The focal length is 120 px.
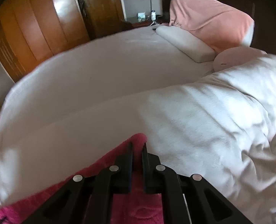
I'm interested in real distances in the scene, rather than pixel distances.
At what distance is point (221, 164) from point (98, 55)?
0.853 metres

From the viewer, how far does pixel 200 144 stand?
0.174 meters

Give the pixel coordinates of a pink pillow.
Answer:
(209, 20)

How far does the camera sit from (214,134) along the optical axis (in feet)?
0.593

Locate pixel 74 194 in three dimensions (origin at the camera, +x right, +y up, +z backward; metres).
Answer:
(-0.037, -0.048, -0.049)

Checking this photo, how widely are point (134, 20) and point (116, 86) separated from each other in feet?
4.090

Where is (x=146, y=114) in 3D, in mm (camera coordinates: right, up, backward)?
(15, -4, -214)

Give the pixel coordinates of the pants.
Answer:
[137, 214]

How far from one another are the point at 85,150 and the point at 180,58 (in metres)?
0.637

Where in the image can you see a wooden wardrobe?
[32, 33]

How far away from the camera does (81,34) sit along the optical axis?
1922 millimetres

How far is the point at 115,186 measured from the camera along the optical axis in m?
0.063

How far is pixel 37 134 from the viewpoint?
0.220 metres

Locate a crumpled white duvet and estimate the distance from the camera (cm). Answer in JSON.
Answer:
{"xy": [223, 115], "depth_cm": 19.5}

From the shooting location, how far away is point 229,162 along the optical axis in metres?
0.151

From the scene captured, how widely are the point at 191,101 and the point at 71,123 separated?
0.256 meters

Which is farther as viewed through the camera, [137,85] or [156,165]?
[137,85]

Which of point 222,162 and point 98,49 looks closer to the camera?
point 222,162

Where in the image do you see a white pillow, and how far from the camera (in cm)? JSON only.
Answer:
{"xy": [185, 43], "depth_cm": 57.9}

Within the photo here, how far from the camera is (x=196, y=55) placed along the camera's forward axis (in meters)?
0.521

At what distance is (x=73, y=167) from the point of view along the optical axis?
17.1 centimetres

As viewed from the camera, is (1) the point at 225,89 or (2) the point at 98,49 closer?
(1) the point at 225,89
